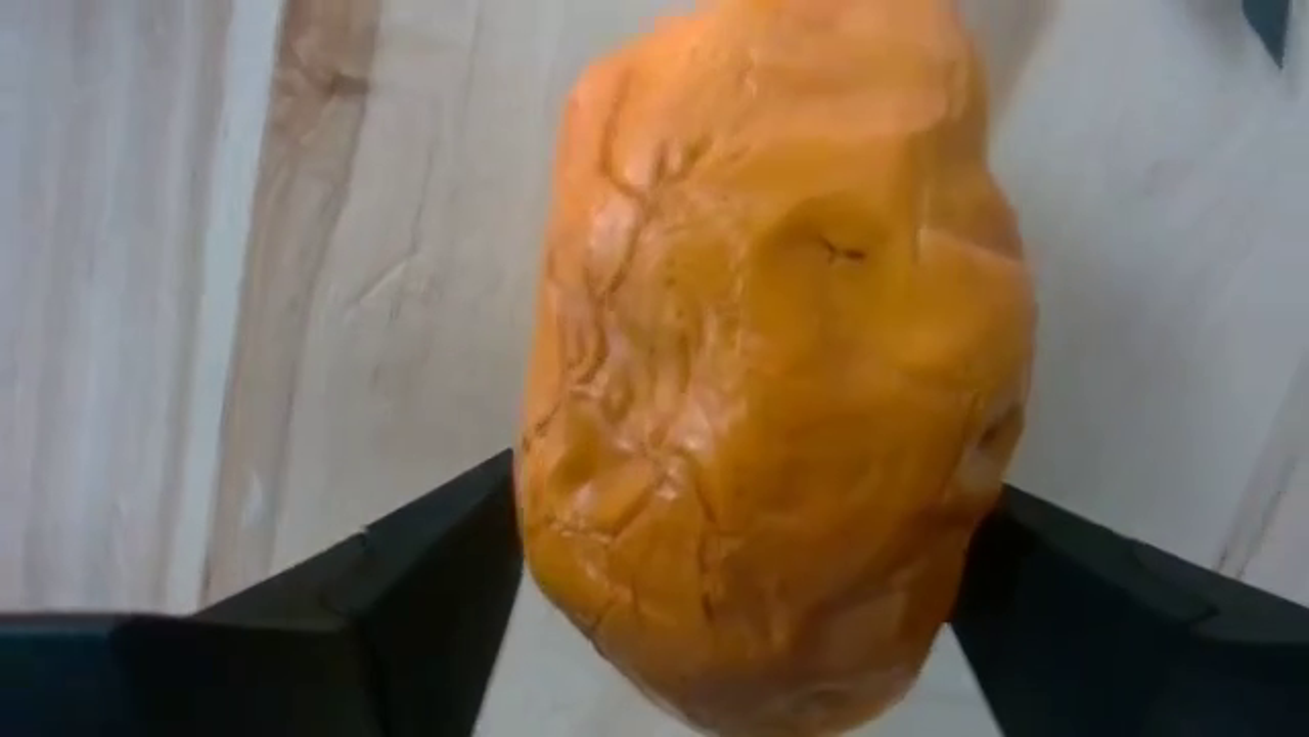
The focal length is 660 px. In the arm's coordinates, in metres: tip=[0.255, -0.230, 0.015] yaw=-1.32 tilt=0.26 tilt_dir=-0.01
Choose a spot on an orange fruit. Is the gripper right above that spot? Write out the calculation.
Orange fruit: at (774, 369)
Where the gripper would land: (721, 489)
Error right in the image ≈ -0.002 m
Error up in the image ≈ 0.024 m
Image right, in the arm's axes = (cos(yaw), sin(yaw)) = (cos(-1.32), sin(-1.32)) = (0.248, -0.969)
Image up, in the arm's axes = (-sin(yaw), cos(yaw)) = (0.969, 0.248)
Move = error right * image right + error up * image up = -0.002 * (0.248, -0.969) + 0.024 * (0.969, 0.248) = (0.023, 0.008) m
Target = tip + move = (0.255, -0.230) + (0.023, 0.008) = (0.278, -0.222) m
Distance to move = sqrt(0.023^2 + 0.008^2) = 0.024 m
Lined up (within 0.02 m)? 0.024 >= 0.02, so no
